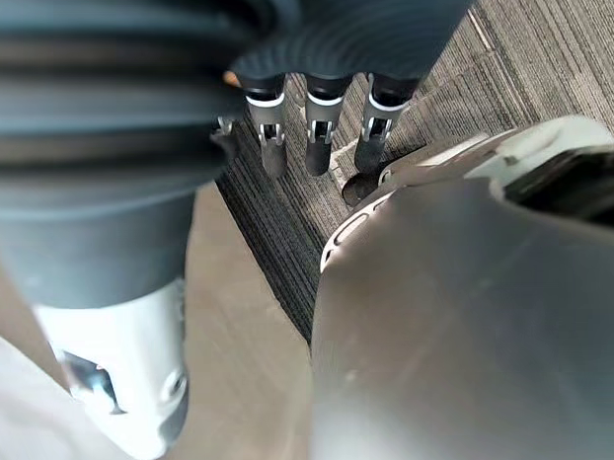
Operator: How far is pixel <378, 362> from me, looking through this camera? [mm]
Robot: 96 millimeters
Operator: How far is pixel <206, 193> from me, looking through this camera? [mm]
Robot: 569 millimeters
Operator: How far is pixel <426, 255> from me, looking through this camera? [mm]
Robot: 119 millimeters
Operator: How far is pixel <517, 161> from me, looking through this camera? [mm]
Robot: 171 millimeters
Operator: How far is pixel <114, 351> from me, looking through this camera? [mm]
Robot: 66 millimeters
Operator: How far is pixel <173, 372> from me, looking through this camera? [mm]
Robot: 76 millimeters
